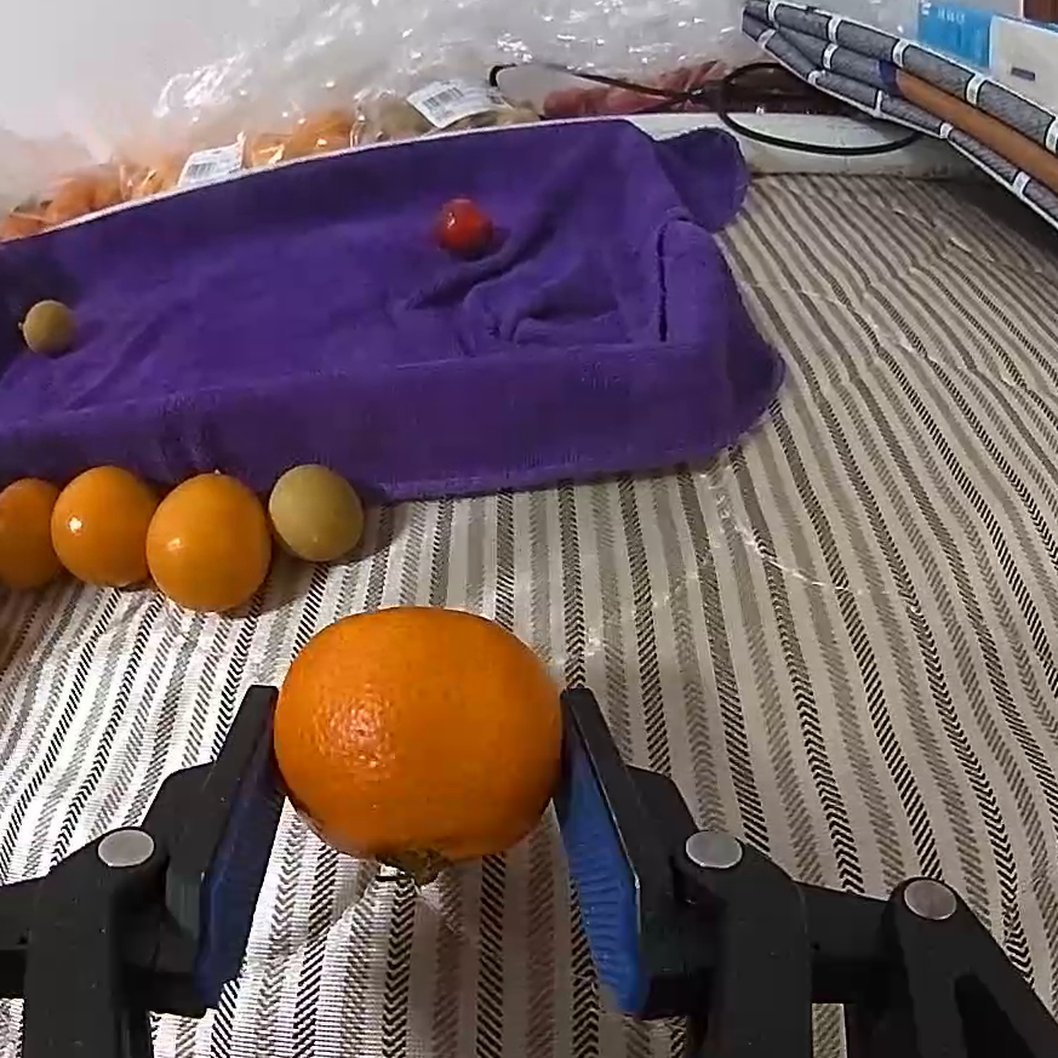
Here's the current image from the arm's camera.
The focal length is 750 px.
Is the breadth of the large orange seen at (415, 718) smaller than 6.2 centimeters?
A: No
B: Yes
B: Yes
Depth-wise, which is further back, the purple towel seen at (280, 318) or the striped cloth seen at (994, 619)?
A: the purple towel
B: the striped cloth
A: the purple towel
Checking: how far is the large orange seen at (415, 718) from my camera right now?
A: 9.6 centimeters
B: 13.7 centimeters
A: 9.6 centimeters
